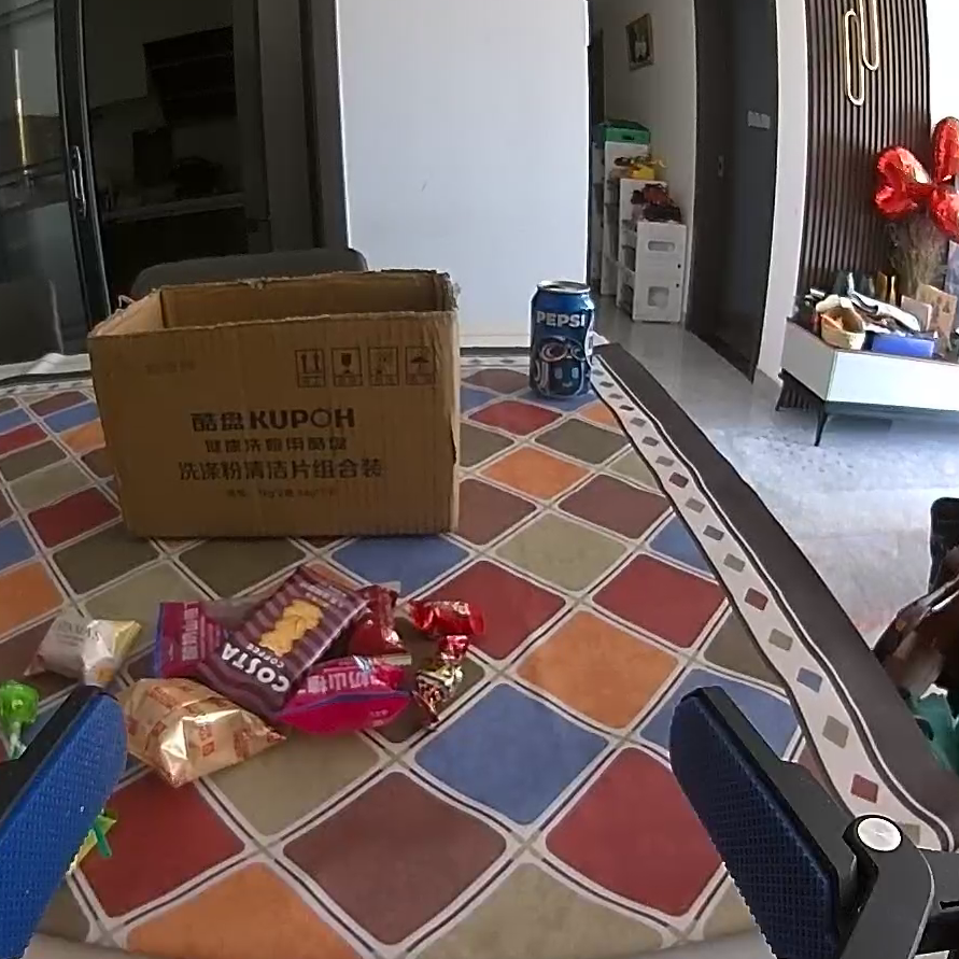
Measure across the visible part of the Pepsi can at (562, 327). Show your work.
True size ≈ 11.3 cm
Edge pixels: (560, 398), (564, 281)
Size in the image = sqrt((564 - 560)^2 + (398 - 281)^2) = 117 px
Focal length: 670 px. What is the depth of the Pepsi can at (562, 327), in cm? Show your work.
Distance from the camera = focal length * true size / size in the image = 670 * 11.3 / 117 = 64.7 cm
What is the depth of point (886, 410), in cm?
200.0
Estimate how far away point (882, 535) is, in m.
1.60
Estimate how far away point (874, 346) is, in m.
1.89
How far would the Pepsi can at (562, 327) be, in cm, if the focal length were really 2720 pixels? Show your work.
Distance from the camera = focal length * true size / size in the image = 2720 * 11.3 / 117 = 262.7 cm
